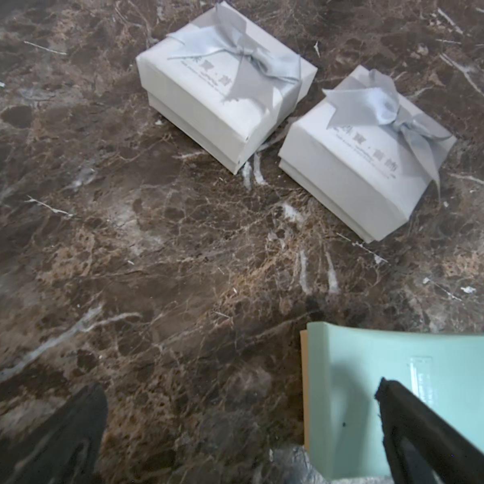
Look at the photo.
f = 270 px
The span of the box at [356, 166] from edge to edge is 0.072 m.
